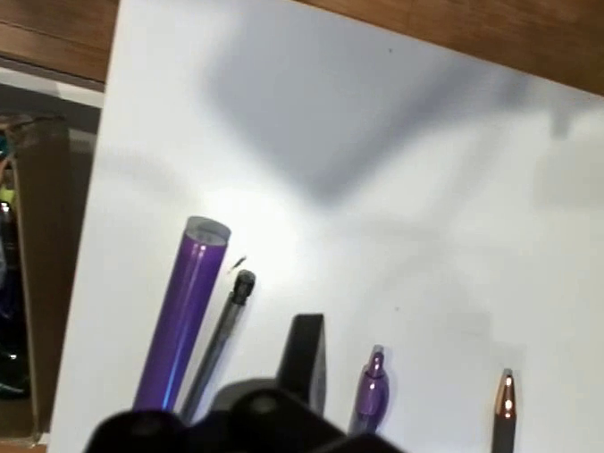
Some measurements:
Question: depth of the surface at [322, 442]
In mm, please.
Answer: I'd say 96 mm.

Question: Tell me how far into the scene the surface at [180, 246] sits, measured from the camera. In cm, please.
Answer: The depth is 27.7 cm.

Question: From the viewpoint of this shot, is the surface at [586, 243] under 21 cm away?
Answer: No.

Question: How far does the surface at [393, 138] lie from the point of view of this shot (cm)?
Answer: Approximately 28.3 cm.

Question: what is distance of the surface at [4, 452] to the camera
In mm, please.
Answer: The surface at [4, 452] sits about 1115 mm away.

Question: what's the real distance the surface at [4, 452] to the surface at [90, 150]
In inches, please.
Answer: I'd say 27.8 in.

